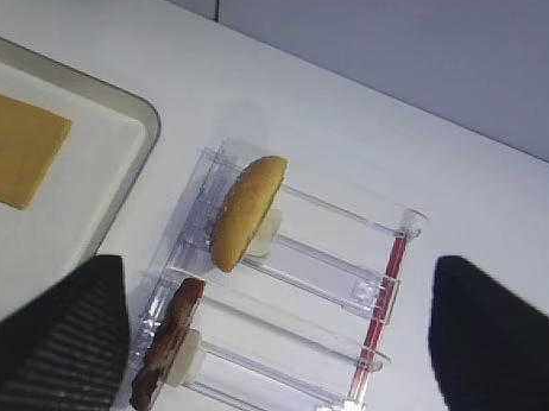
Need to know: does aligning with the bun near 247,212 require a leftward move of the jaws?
Yes.
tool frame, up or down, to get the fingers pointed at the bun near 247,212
The gripper should go down.
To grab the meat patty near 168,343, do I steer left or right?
Confirmed: left.
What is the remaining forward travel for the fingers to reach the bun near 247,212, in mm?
246 millimetres along the approach axis.
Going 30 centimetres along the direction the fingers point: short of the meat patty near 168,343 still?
No.
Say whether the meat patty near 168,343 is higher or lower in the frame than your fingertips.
In the frame, the meat patty near 168,343 appears lower than the fingertips.
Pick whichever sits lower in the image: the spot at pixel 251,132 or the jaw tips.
In the image, the jaw tips appear lower than the spot at pixel 251,132.
